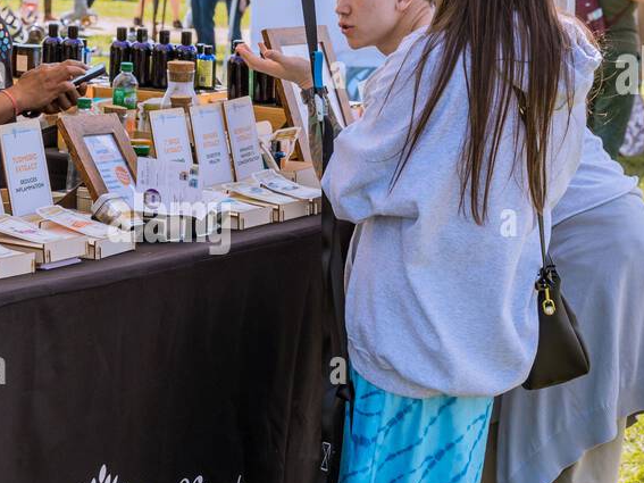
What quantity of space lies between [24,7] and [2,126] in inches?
711

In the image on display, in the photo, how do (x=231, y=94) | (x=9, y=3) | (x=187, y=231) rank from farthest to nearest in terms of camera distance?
(x=9, y=3) > (x=231, y=94) > (x=187, y=231)

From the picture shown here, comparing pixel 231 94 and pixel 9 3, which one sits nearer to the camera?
pixel 231 94

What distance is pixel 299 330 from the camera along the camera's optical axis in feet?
10.6

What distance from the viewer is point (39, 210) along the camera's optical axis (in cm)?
286

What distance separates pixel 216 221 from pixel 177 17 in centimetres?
1855

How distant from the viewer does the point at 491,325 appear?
261 cm

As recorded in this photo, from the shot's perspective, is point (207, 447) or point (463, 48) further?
point (207, 447)

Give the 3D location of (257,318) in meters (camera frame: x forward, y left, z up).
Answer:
(3.10, 0.15, -0.18)

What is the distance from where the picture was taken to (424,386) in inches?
103

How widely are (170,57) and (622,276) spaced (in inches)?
57.4

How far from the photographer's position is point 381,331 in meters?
2.62

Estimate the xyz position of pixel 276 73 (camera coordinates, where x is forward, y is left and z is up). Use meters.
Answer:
(3.41, 0.11, 0.42)

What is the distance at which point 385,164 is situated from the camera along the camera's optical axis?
8.39 feet

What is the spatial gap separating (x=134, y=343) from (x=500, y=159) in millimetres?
819

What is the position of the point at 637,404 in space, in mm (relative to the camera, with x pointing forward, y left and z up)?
(3212, -723, -376)

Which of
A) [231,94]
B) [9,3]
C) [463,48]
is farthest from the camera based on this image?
[9,3]

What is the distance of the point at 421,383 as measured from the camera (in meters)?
2.59

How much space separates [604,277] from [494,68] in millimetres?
763

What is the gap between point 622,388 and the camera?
3193mm

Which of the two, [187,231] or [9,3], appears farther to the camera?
[9,3]

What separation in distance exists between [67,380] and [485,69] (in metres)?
0.98

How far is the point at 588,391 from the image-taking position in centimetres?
314
